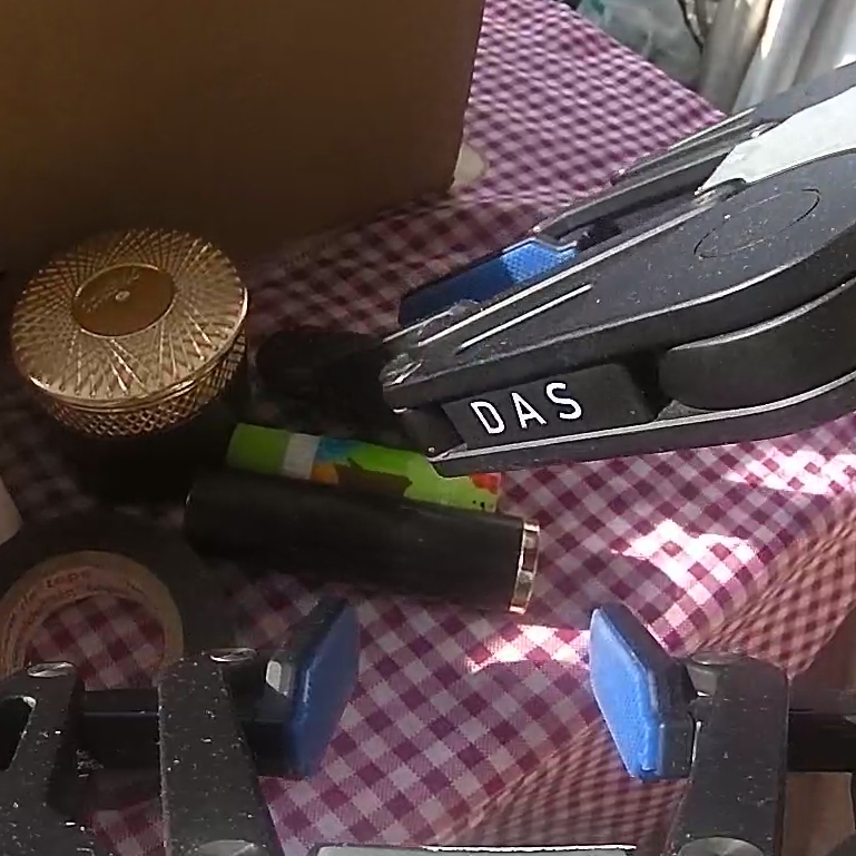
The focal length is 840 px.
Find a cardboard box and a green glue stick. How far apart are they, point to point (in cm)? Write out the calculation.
Cardboard box: pixel (203, 13), depth ≈ 16.5 cm
Green glue stick: pixel (258, 450), depth ≈ 18.3 cm
Offset across the image ≈ 9.9 cm
Depth offset = 18.3 - 16.5 = 1.8 cm
Total distance = √(offset across the image² + depth offset²) = √(9.9² + 1.8²) = 10.1 cm
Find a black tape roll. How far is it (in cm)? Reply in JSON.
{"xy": [79, 556], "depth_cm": 16.0}
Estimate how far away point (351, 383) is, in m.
0.195
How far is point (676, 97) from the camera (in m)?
0.335
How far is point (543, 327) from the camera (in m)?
0.105
